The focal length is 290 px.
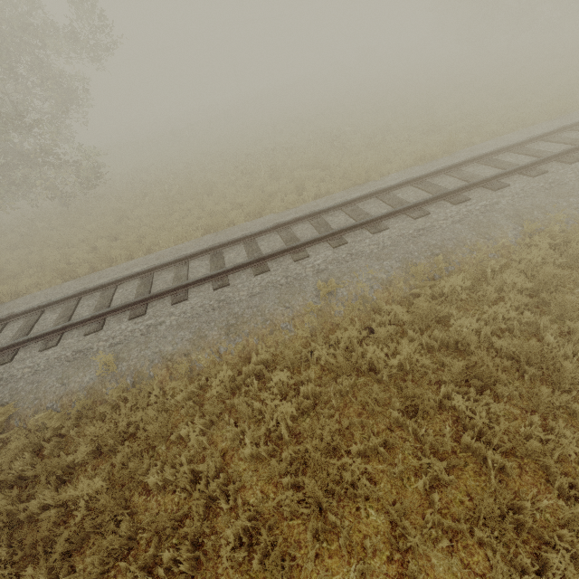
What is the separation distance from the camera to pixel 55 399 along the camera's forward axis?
19.4ft

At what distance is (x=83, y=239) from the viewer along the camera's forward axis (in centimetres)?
1341

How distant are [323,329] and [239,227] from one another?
5.68m

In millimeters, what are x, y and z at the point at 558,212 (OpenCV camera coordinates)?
(6544, -1881, 7039)

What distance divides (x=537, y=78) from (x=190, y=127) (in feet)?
99.4

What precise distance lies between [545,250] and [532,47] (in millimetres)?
34003

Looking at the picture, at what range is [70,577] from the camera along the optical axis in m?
3.81

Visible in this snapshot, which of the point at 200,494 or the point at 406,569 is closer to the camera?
the point at 406,569

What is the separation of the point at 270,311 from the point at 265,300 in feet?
1.28

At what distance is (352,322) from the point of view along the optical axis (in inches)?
246

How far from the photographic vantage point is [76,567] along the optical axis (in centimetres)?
390

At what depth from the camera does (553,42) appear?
26609 millimetres

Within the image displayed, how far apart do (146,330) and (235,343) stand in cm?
232

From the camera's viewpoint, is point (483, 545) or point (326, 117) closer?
point (483, 545)

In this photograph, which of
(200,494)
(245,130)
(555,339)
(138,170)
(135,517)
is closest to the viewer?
(200,494)

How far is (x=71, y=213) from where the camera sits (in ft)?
56.9

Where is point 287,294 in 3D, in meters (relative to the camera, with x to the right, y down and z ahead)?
(-0.05, 0.12, 6.74)

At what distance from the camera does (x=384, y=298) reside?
635 centimetres

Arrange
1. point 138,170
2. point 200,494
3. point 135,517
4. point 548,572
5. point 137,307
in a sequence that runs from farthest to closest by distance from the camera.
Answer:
point 138,170 > point 137,307 > point 135,517 > point 200,494 > point 548,572

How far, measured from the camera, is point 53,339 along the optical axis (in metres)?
7.08

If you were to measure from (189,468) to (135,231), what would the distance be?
11.4 meters

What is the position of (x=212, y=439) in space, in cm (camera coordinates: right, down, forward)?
(-134, 259, 502)
